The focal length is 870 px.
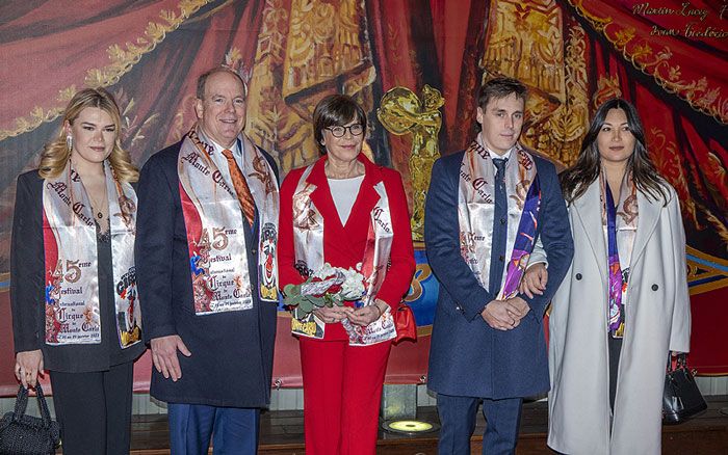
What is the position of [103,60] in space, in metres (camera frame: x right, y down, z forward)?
(-1.33, -0.85, 4.43)

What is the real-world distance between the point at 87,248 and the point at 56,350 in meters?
0.39

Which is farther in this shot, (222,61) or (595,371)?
(222,61)

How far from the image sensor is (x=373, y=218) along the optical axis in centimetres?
346

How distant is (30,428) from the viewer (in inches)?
126

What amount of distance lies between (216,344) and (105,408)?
1.53 ft

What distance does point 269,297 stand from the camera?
342 centimetres

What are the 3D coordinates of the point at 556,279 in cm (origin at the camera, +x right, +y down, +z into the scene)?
(79, 21, 355)

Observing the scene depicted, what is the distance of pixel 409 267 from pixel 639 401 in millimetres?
1149

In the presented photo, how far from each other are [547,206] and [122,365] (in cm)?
181

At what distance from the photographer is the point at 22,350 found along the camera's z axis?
10.5 feet

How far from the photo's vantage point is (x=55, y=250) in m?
3.25

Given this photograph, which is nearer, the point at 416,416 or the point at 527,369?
the point at 527,369

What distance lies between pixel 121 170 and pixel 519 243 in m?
1.62

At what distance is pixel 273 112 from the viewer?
4602mm

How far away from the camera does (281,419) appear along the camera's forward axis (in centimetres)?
488

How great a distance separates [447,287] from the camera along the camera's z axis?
11.5 feet

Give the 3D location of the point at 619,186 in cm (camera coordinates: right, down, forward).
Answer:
(111, -18, 380)

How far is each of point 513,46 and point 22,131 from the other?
263cm

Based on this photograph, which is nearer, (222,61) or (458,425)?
(458,425)

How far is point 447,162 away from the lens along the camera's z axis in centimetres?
362
